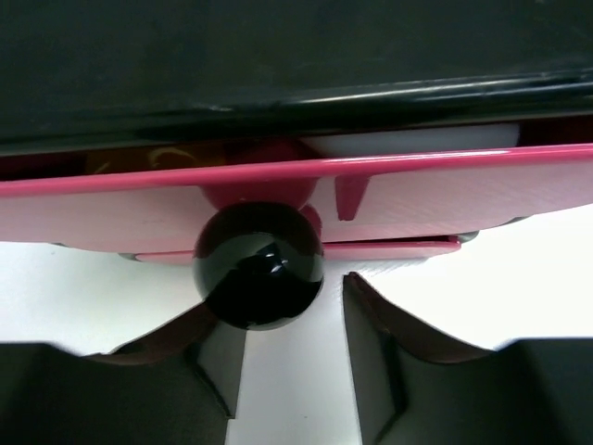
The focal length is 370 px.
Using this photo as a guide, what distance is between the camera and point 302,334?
229mm

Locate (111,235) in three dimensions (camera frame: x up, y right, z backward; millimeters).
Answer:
(-3, -62, -116)

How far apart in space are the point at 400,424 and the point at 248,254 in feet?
0.148

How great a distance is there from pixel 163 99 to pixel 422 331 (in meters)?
0.074

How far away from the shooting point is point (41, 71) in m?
0.063

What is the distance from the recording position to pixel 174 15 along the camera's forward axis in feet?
0.209

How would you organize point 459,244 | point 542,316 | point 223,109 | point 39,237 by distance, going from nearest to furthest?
point 223,109, point 39,237, point 459,244, point 542,316

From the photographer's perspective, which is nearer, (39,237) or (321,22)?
(321,22)

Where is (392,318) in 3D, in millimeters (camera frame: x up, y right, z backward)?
(-24, 23, -95)

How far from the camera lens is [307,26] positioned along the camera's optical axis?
0.201 ft

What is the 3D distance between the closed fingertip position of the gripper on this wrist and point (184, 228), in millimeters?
55

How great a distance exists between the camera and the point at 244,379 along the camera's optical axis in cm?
22.5

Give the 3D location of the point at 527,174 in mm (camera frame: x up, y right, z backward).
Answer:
(10, 42, -68)

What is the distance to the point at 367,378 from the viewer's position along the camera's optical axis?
10.3cm

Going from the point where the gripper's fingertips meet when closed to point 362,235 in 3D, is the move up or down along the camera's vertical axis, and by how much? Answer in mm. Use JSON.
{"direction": "up", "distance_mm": 19}

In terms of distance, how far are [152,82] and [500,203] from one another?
84 mm

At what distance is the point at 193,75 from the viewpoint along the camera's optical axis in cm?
6.1

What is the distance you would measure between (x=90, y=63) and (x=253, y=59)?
2.9 cm

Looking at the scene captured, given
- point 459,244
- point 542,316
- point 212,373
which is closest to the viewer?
point 212,373

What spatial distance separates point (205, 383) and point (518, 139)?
0.260 feet

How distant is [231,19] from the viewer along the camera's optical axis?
0.063 metres

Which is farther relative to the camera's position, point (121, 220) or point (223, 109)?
point (121, 220)

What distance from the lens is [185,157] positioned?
67mm

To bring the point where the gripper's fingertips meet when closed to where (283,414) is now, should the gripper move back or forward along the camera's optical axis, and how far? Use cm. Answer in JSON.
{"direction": "forward", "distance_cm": 7.0}

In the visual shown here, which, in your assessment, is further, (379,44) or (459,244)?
(459,244)

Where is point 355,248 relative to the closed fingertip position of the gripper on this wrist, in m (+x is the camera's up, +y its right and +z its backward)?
(0.010, 0.030, -0.041)
